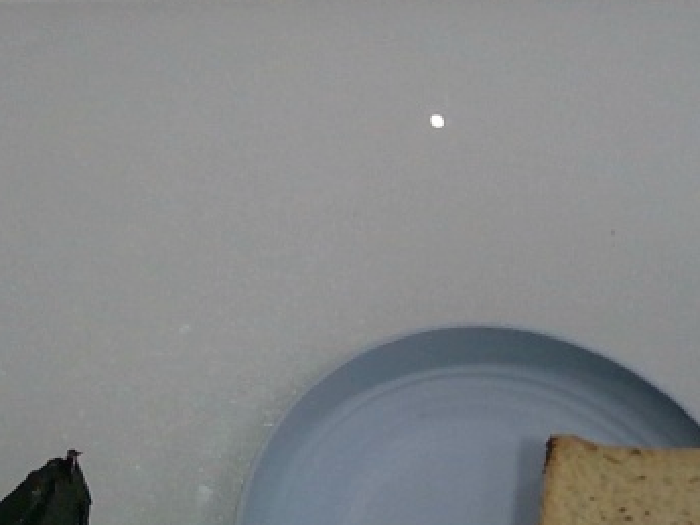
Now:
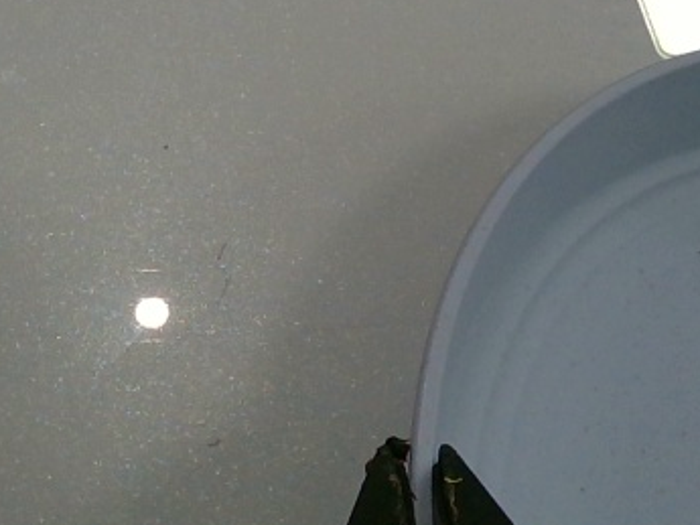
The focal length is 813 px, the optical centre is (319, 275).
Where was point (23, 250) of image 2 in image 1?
[195, 416]
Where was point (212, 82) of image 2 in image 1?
[273, 345]
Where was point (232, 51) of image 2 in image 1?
[283, 331]
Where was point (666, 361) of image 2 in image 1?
[440, 462]
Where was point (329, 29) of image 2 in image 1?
[327, 320]
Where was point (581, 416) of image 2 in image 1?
[400, 481]
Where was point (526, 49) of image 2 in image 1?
[415, 327]
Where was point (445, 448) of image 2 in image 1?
on the gripper
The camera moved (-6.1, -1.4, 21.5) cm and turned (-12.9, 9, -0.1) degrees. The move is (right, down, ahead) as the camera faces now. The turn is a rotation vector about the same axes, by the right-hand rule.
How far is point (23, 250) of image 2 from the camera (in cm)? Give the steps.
Same point in image 1: (195, 416)
Lens distortion: small
Without the rotation = (195, 416) rotated by (12.9, -9, 0.1) degrees = (62, 233)
Disparity in x = 62 - 23 = 39 px
Pixels from centre = 62 - 319 = -257 px
Depth = (focal length × move right - pixels from centre × move ahead) / disparity = (813 × (-6.1) - (-257) × 21.5) / 39 = (-4959.3 - (-5525.5)) / 39 = 566.2 / 39 = 14.5 cm
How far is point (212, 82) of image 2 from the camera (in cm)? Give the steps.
Same point in image 1: (273, 345)
Lens distortion: small
Without the rotation = (273, 345) rotated by (12.9, -9, 0.1) degrees = (141, 160)
Disparity in y = 160 - 82 = 78 px
Pixels from centre = 160 - 275 = -115 px
Depth = (focal length × move down - pixels from centre × move ahead) / disparity = (813 × (-1.4) - (-115) × 21.5) / 78 = (-1138.2 - (-2472.5)) / 78 = 1334.3 / 78 = 17.1 cm
